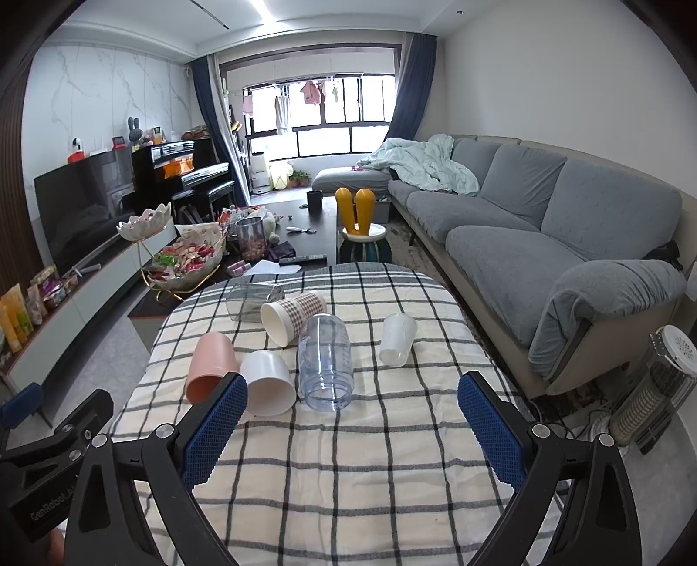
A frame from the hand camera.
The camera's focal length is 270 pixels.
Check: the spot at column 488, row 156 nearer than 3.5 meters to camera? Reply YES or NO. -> YES
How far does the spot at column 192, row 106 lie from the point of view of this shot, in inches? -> 95.5 inches
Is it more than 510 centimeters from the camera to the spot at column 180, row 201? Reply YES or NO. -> NO
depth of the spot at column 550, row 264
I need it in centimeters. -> 76.4 centimeters
